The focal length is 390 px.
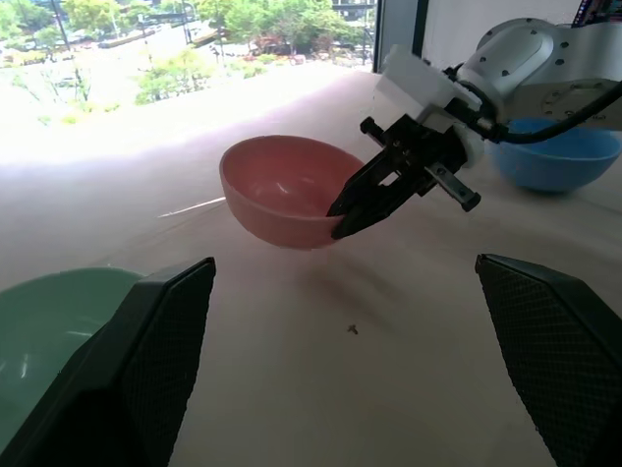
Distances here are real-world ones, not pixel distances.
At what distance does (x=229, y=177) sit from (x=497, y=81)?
209 mm

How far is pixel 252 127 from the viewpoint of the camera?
602mm

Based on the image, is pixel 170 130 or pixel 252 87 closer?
pixel 170 130

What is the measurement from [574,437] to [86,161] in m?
0.575

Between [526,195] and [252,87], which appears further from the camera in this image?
[252,87]

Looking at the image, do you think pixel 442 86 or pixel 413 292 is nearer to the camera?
pixel 442 86

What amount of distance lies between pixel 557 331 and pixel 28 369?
278 mm

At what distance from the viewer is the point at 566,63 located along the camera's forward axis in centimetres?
23.8

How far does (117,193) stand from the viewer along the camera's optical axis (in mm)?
435

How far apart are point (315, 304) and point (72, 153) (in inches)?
17.54

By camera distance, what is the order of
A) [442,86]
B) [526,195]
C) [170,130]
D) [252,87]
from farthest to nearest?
[252,87] → [170,130] → [526,195] → [442,86]

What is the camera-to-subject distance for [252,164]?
1.161ft

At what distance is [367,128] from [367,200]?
55 mm

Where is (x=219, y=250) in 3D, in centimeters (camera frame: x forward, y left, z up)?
(34.2, 8.0, -1.5)

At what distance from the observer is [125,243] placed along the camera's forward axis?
1.173 ft

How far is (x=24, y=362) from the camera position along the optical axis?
0.233m

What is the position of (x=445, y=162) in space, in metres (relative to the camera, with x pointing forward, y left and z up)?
(0.262, -0.091, 0.048)

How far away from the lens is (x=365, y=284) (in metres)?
0.301

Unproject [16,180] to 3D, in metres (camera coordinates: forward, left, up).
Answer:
(0.466, 0.358, 0.065)

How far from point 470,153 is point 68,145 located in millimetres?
557

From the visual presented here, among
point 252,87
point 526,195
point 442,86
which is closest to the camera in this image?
point 442,86

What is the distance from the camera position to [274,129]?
23.58 inches

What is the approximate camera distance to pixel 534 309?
0.254 feet
